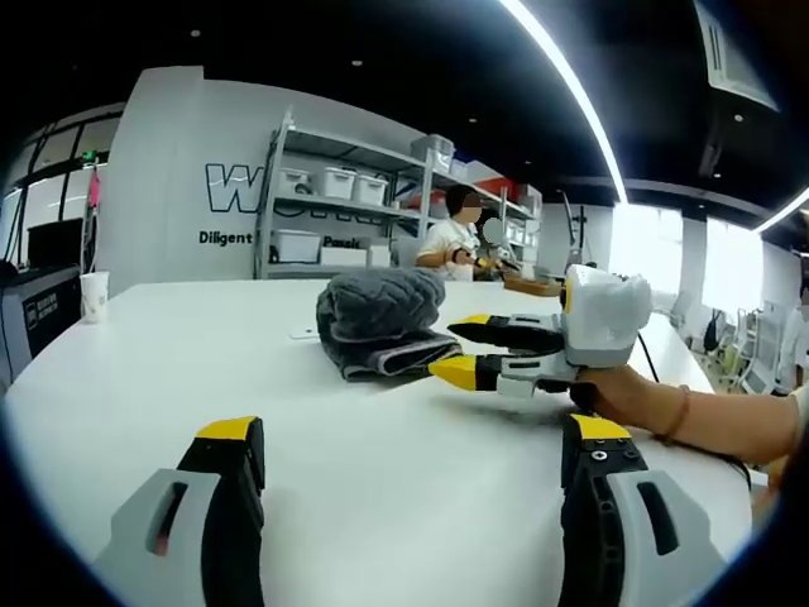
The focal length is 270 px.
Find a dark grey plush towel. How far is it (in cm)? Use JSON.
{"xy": [377, 315], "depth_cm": 25.6}
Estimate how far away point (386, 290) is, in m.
0.260
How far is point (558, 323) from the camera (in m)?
0.230
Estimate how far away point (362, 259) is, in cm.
257.3
